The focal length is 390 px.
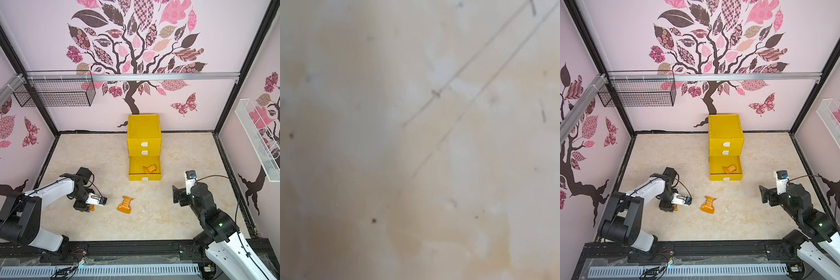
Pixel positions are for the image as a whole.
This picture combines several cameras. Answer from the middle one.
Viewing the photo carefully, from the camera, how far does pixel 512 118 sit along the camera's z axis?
7.2 cm

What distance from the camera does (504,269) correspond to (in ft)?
0.260

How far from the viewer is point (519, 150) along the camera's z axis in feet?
0.240

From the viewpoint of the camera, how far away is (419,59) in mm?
72

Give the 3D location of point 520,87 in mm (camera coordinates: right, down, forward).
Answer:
(19, -9, 71)

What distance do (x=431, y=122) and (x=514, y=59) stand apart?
0.061 feet

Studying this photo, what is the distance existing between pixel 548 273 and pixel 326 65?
0.058 meters

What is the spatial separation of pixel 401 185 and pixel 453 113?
0.017 m

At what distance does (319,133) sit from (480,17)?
0.117 ft

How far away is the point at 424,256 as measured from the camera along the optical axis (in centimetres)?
8.1

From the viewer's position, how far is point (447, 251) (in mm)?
80

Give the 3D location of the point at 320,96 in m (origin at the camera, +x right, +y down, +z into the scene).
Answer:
(-0.017, -0.007, 0.076)

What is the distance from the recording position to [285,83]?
7.6 centimetres

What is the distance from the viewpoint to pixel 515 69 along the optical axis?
0.070 meters
